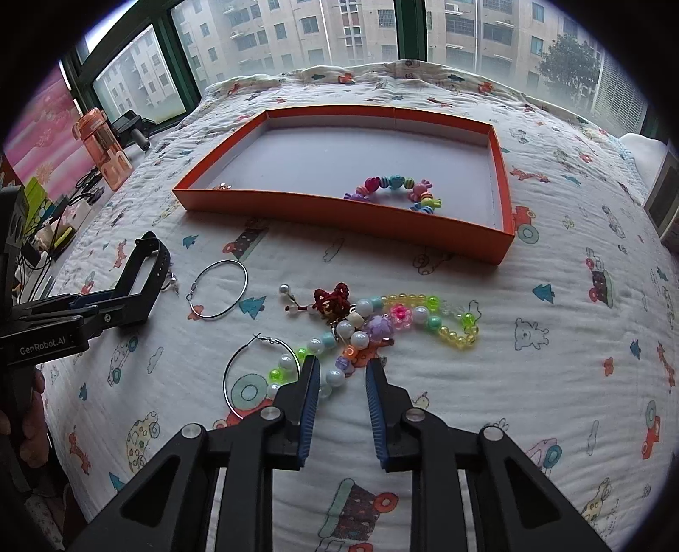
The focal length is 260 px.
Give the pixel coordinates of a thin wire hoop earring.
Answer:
(258, 373)

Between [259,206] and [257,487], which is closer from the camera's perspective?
[257,487]

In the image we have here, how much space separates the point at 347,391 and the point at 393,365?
1.08 inches

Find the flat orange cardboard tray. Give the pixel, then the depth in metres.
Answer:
(340, 214), 0.170 metres

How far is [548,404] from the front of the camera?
0.331ft

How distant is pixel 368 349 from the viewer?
13.6 centimetres

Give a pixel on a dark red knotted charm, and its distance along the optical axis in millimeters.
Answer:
(332, 299), 141 millimeters

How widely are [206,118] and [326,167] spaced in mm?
439

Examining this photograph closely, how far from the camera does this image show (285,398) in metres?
0.085

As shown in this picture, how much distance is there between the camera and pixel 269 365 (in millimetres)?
138

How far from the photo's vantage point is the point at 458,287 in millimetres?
149

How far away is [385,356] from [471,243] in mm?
87

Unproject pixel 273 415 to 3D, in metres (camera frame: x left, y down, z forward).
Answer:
(0.021, 0.038, 0.074)

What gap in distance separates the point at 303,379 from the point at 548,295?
0.532 ft

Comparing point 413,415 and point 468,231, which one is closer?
point 413,415

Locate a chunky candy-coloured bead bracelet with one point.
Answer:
[394,184]

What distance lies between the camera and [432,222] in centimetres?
14.4

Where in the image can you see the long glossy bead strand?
(382,323)

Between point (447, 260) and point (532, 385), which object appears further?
point (447, 260)

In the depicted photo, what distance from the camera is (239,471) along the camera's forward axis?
5.1 centimetres

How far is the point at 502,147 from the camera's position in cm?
23.4

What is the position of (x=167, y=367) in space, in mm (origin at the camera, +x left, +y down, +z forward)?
(118, 50, 144)

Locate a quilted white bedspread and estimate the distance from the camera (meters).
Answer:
[551, 382], 0.107 meters
